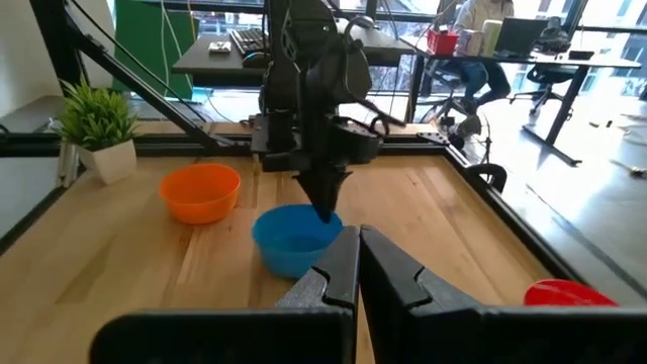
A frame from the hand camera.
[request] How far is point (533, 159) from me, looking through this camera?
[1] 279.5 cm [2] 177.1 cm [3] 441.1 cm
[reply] 1
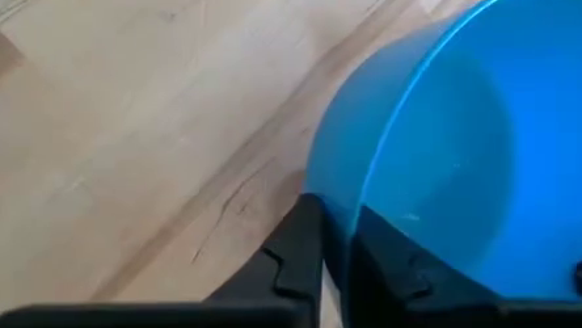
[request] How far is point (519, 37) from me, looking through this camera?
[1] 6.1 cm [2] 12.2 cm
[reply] 2
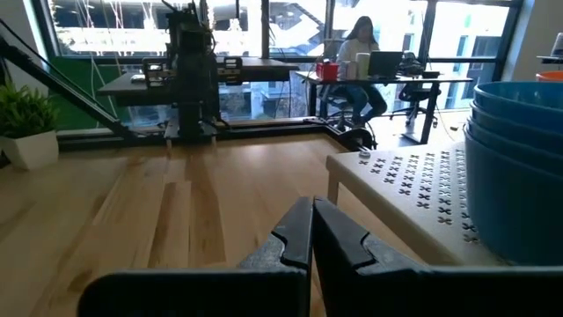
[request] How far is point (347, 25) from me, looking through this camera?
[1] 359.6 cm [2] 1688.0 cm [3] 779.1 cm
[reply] 1
